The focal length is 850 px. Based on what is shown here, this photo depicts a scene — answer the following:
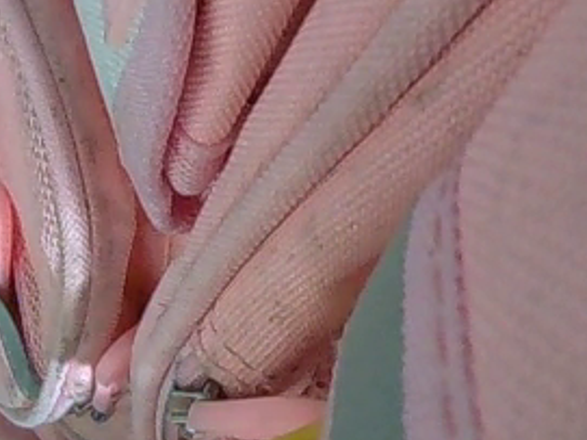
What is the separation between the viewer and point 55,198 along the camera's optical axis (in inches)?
7.03

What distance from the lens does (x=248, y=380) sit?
0.139m

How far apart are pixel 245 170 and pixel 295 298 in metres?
0.020

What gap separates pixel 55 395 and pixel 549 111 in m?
0.156

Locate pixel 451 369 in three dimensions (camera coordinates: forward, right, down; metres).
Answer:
(0.066, 0.012, 0.012)

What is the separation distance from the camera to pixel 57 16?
0.581 feet

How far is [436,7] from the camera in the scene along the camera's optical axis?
93 mm

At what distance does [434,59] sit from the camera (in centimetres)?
9.7

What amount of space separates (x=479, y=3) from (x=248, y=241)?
0.055m

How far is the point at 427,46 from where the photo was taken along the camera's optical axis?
0.096 metres

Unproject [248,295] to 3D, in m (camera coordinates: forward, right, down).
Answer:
(0.133, -0.007, 0.011)

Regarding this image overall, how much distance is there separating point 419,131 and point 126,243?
9.5cm

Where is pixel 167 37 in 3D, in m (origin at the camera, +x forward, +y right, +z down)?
(0.132, -0.019, -0.028)

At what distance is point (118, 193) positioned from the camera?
17.9cm

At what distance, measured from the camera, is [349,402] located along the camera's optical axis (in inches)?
2.86

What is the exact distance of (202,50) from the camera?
13.2 cm
